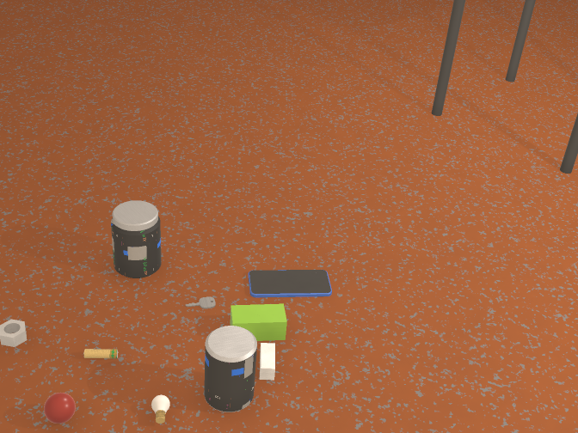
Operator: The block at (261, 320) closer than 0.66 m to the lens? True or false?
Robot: false
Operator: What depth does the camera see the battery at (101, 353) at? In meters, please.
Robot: 1.16
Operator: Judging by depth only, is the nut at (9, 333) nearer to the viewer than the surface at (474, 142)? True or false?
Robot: true
